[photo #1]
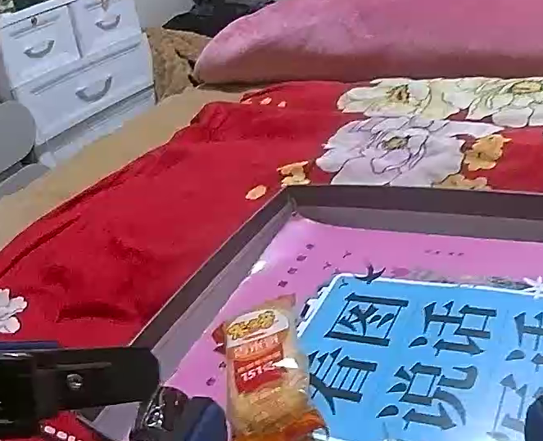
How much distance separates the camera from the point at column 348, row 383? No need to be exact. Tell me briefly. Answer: Roughly 23 cm from the viewpoint.
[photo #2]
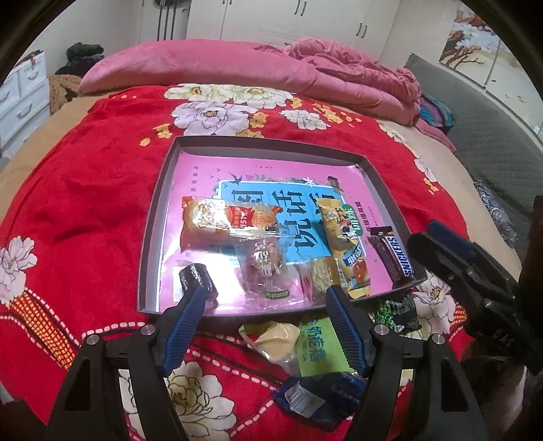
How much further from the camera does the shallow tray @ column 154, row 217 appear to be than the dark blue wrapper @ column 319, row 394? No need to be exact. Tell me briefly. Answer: That's about 7 cm.
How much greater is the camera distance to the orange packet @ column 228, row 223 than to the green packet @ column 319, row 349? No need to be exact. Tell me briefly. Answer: 6 cm farther.
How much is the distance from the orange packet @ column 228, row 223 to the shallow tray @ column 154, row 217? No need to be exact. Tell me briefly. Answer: Approximately 7 cm.
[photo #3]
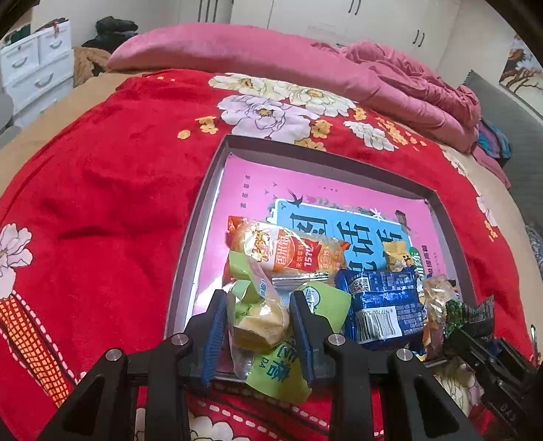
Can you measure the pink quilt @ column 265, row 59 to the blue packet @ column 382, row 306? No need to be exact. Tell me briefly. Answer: Looks like 56 cm.
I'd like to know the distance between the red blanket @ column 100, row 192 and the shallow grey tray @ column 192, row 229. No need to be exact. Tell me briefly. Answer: I'd say 12 cm.
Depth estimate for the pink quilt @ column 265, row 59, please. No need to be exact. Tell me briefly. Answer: The camera is 45 cm from the pink quilt @ column 265, row 59.
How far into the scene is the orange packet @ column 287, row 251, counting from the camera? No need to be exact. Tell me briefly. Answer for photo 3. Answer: Approximately 16 cm.
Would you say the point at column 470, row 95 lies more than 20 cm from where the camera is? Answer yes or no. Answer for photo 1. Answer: Yes.
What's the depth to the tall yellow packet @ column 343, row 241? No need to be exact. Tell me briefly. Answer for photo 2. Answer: Roughly 21 cm.
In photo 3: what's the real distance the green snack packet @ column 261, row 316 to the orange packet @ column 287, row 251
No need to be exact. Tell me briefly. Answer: About 7 cm.
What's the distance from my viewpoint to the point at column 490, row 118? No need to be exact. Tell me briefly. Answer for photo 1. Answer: Maybe 46 cm.
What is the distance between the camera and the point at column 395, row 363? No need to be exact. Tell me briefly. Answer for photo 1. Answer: Roughly 24 cm.
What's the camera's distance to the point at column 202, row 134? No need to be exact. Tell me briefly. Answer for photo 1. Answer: Roughly 60 cm from the viewpoint.
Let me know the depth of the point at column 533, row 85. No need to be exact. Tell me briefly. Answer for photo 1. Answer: 48 cm from the camera.
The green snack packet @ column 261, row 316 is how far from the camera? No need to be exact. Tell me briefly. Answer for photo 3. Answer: Maybe 10 cm.
